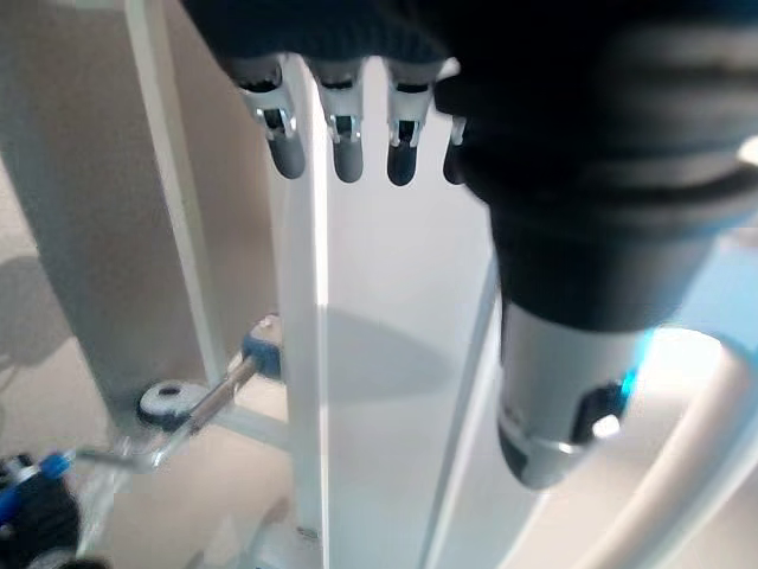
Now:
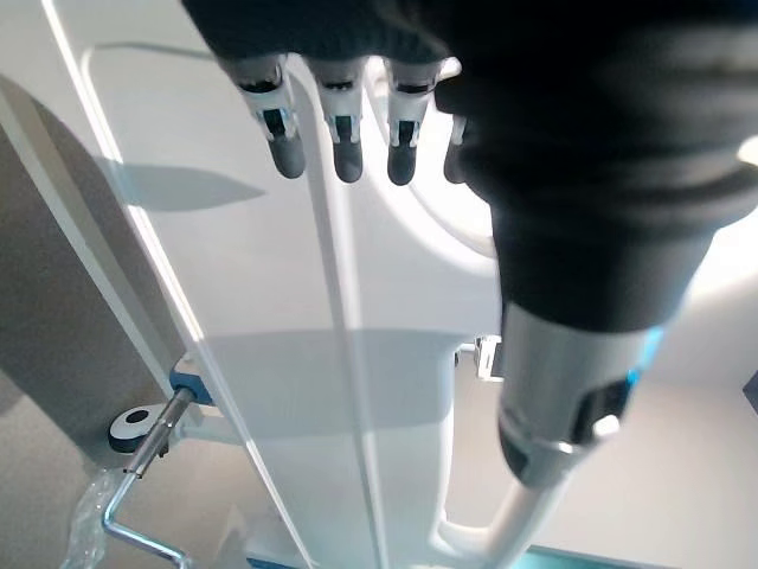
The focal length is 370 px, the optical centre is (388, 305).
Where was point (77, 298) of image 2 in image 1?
[147, 258]
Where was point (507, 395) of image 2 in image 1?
on the gripper
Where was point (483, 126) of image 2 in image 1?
on the gripper
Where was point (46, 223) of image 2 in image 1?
[140, 179]
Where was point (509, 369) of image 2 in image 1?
on the gripper
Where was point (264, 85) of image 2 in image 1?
on the gripper
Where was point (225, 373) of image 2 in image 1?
[325, 335]
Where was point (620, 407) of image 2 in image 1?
on the gripper
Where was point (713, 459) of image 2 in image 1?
out of view
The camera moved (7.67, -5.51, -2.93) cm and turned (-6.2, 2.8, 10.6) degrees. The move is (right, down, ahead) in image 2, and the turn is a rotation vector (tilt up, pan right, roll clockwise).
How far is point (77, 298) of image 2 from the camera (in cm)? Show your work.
Match in image 1: (147, 258)
Lens distortion: small
With the camera's turn undone = (147, 258) rotated by (6.2, -2.8, -10.6) degrees = (108, 264)
Disparity in y = 264 - 298 = -34 px
Pixels from centre = 264 - 305 = -41 px
Depth = (focal length * move down - pixels from centre * move ahead) / disparity = (370 * (-5.51) - (-41) * (-2.93)) / (-34) = (-2038.7 - 120.13) / (-34) = -2158.83 / (-34) = 63.5 cm
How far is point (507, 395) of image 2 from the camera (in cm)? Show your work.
Match in image 1: it moves with the camera, so can't triangulate
Estimated depth: about 8.8 cm
